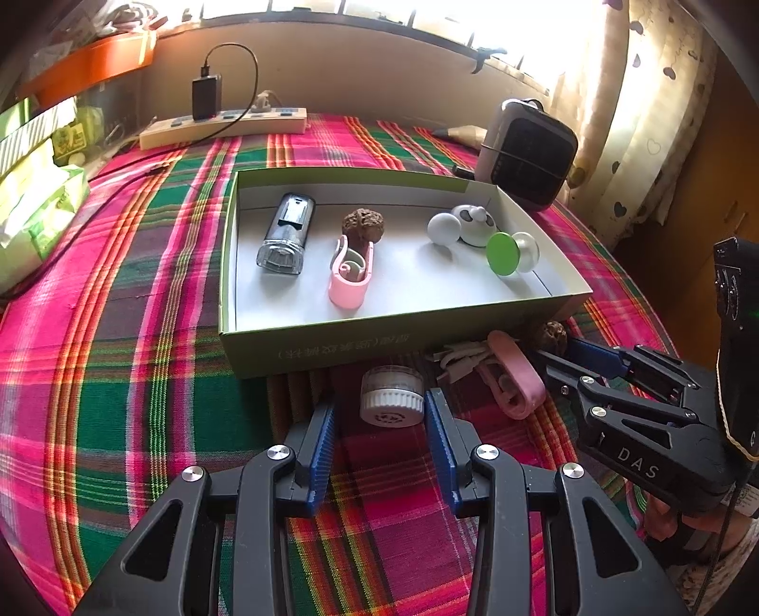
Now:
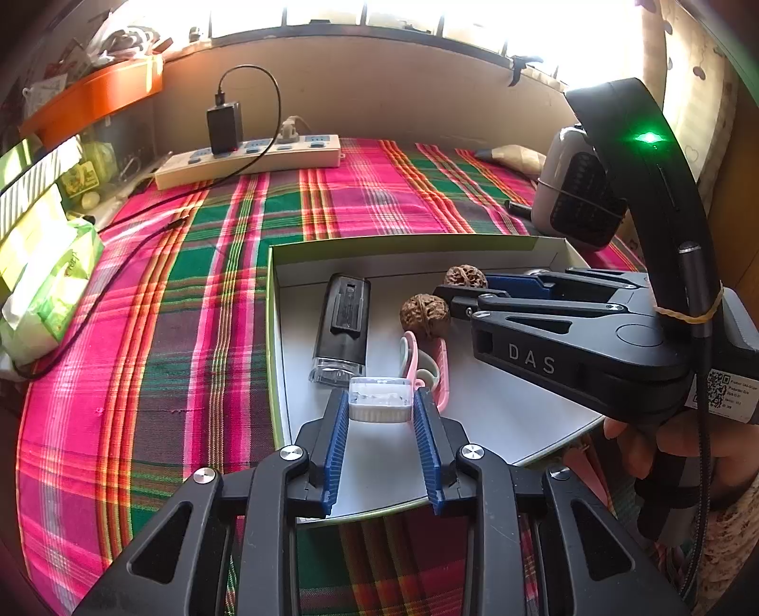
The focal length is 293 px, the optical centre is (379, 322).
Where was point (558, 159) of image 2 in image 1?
[499, 124]
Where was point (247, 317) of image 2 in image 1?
[212, 229]
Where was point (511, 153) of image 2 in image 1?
[466, 132]
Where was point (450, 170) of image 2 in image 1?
[405, 141]
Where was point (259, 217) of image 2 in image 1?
[230, 166]
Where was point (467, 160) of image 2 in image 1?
[423, 136]
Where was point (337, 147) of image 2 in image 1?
[303, 117]
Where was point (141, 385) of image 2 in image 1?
[113, 282]
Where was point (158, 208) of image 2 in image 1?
[141, 162]
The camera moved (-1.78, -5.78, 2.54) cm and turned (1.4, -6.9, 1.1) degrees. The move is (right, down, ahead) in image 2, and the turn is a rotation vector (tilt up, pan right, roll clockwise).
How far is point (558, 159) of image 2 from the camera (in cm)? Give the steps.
Match in image 1: (499, 124)
Lens distortion: too large to triangulate
Depth by eye ≈ 21.8 cm
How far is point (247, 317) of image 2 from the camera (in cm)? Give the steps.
Match in image 1: (212, 229)
Lens distortion: too large to triangulate
Depth by eye ≈ 16.9 cm
